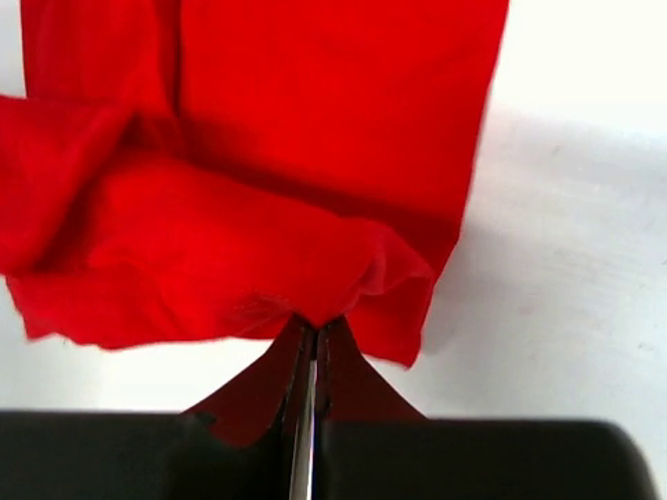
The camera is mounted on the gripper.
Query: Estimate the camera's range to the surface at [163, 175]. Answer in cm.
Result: It's 17.5 cm away.
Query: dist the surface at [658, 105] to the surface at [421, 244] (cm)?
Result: Approximately 10.0 cm.
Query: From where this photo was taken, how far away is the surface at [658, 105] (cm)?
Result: The surface at [658, 105] sits about 18.8 cm away.
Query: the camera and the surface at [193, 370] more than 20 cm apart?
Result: Yes.
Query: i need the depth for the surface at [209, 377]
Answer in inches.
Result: I'd estimate 11.7 in.
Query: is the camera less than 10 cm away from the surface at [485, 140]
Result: No.
